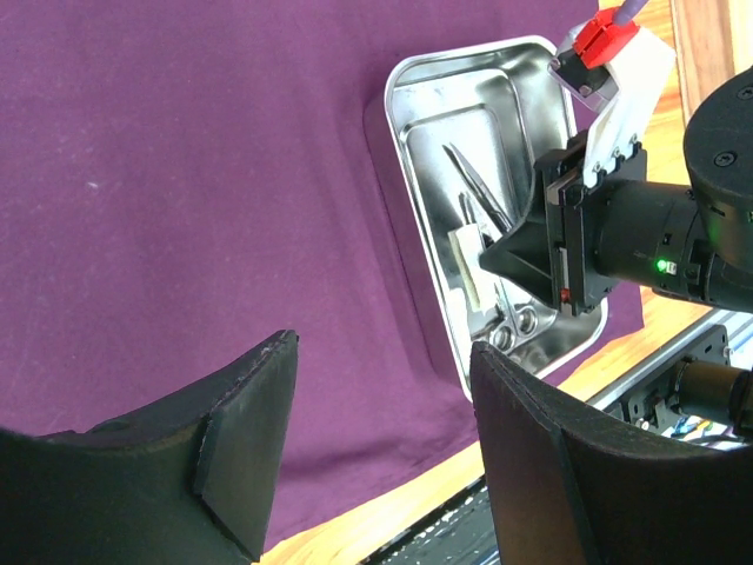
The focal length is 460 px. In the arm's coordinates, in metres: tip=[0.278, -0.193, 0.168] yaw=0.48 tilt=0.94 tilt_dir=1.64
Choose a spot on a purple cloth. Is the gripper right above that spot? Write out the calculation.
Purple cloth: pixel (192, 211)
Spot straight below the gripper: (265, 306)
Offset right in the image ≈ -0.043 m
Offset up in the image ≈ 0.055 m
Image right, in the arm's axes = (cos(yaw), sin(yaw)) = (cos(0.48), sin(0.48)) = (0.887, 0.462)
Image up, in the arm's axes = (-sin(yaw), cos(yaw)) = (-0.462, 0.887)
Move = offset right * image right + offset up * image up = -0.043 * (0.887, 0.462) + 0.055 * (-0.462, 0.887) = (-0.064, 0.029) m
New position = tip + move = (0.278, -0.193) + (-0.064, 0.029) = (0.214, -0.164) m
Distance to move = sqrt((-0.064)^2 + 0.029^2) = 0.070 m
Lined up (within 0.02 m)? 0.070 >= 0.02, so no
